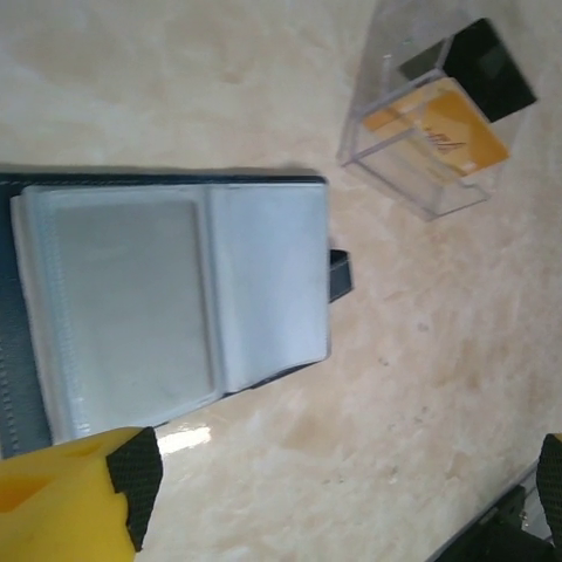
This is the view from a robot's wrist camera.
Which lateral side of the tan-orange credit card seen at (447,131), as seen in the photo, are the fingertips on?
left
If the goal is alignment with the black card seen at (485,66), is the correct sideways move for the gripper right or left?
right
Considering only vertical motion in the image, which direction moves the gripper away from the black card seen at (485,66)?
down
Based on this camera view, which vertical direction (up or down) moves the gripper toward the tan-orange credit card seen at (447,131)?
up
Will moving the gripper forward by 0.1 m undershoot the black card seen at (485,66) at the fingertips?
yes
